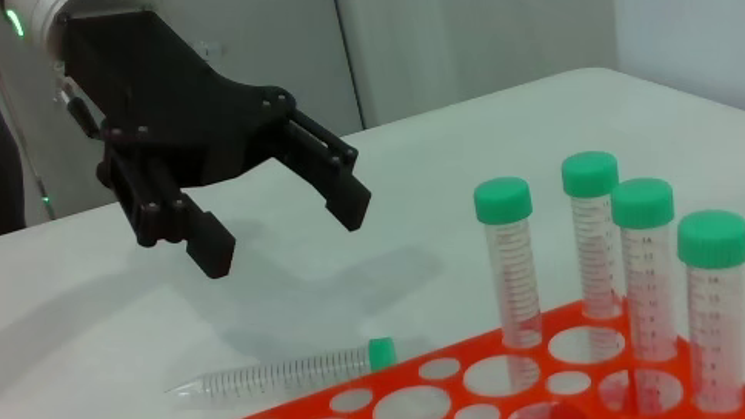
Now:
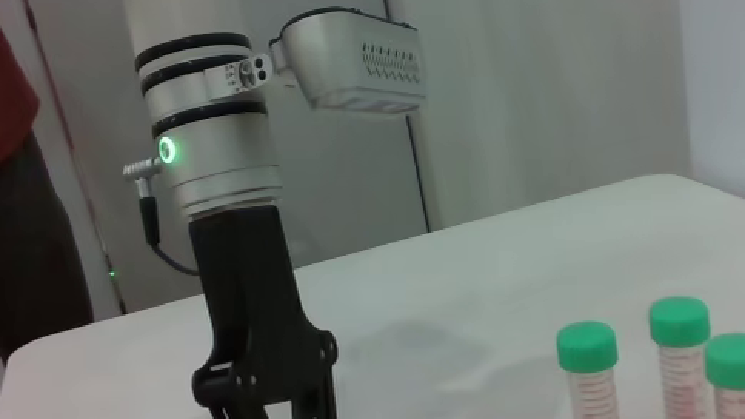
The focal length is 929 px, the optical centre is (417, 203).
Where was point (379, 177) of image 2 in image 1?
[316, 94]
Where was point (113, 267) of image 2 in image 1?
[46, 192]
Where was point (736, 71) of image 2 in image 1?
out of view
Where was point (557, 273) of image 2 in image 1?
[487, 163]
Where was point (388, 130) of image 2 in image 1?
[323, 45]
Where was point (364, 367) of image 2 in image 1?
[298, 256]
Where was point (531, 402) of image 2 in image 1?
[460, 279]
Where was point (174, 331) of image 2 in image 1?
[107, 233]
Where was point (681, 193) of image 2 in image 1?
[607, 85]
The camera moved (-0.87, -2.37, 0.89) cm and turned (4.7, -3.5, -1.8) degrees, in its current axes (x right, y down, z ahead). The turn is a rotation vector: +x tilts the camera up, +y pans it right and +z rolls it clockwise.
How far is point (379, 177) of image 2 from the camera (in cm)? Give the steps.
In image 1: (316, 94)
Lens distortion: small
With the camera's turn undone = (316, 94) rotated by (-4.7, 3.5, 1.8) degrees = (376, 169)
Disparity in y = 169 - 177 = -8 px, too small to triangulate
Depth by eye ~ 270.8 cm
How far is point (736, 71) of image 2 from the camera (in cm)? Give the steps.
In image 1: out of view, so can't triangulate
Depth by eye ~ 82.0 cm
